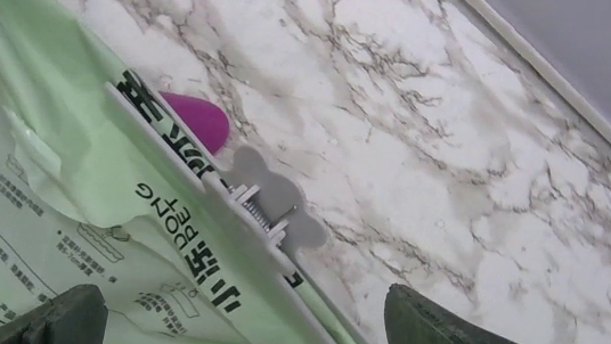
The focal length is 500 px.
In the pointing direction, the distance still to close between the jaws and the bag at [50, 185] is 2.2 in.
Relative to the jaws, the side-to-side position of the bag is 3.0 in to the left.
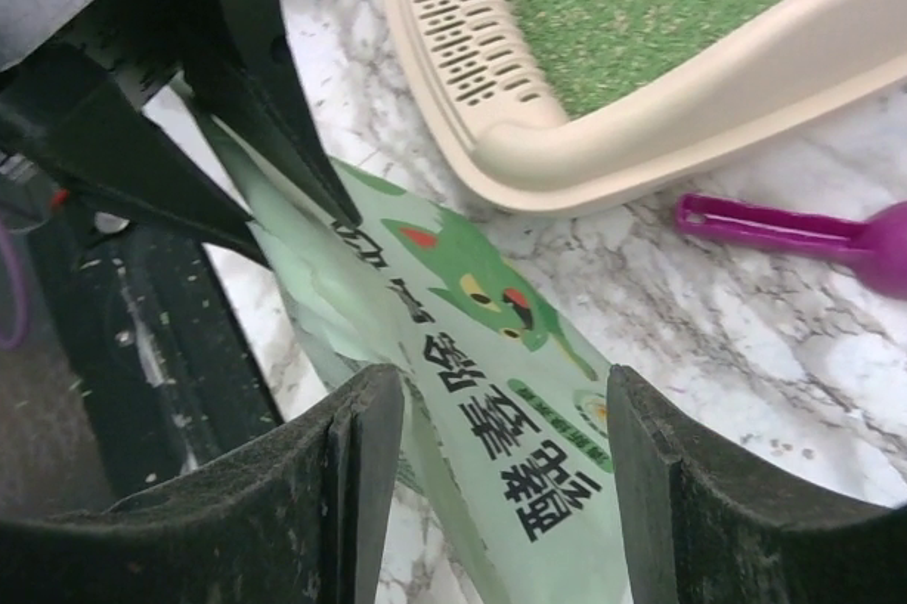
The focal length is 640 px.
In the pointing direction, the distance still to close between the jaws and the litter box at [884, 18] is 8.8 in.
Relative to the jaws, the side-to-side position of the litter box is 7.2 in to the right.
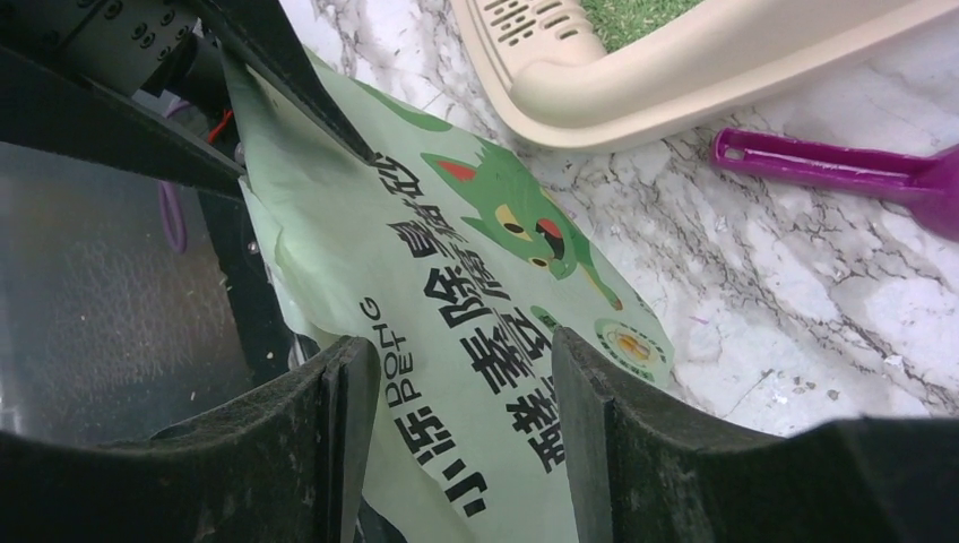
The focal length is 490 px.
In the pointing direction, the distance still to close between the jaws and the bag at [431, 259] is 1.5 in.
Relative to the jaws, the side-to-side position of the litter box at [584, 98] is 2.4 in to the right.
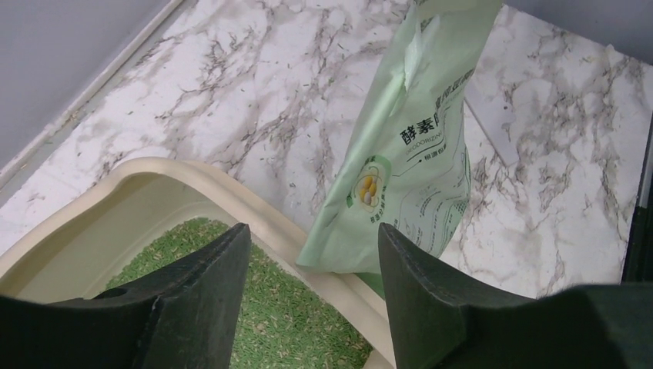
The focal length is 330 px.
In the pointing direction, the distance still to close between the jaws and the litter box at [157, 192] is 5.5 in.
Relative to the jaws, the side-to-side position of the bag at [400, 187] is 2.4 in to the right.
